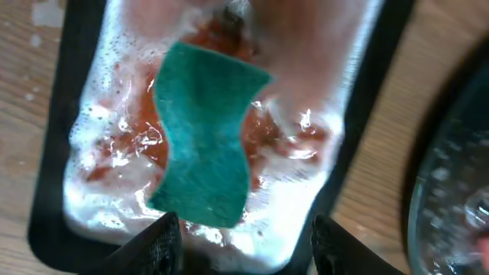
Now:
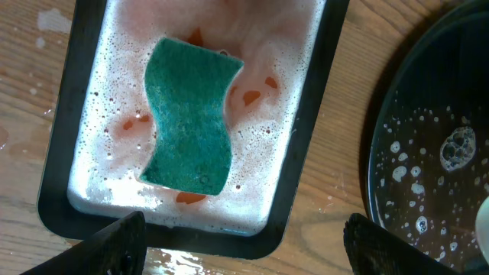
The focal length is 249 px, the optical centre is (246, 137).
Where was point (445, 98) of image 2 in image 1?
out of view
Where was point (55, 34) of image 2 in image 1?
[52, 31]
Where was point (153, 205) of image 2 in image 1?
hidden
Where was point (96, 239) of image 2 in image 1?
on the gripper
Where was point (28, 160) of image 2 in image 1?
[26, 173]
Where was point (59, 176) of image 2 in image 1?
[55, 196]
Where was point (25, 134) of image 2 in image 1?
[21, 145]
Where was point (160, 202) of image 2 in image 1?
hidden
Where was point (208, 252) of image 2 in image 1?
out of view
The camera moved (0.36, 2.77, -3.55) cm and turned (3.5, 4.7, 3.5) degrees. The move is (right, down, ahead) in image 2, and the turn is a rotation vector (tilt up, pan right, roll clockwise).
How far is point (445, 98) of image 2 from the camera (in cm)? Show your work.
Same point in image 1: out of view, so can't triangulate
Depth ≈ 27.4 cm
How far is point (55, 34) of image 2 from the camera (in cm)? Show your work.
Same point in image 1: (52, 31)
Lens distortion: small
Without the rotation = (52, 31) rotated by (-3.5, -4.7, -3.5) degrees = (16, 55)
Shift in x = 16 - 55 = -39 px
Pixels from centre = 16 - 246 = -230 px
Depth = (focal length · move right - pixels from centre · move ahead) / shift = (249 · 0.36 - (-230) · (-3.55)) / (-39) = (89.64 - 816.5) / (-39) = -726.86 / (-39) = 18.6 cm
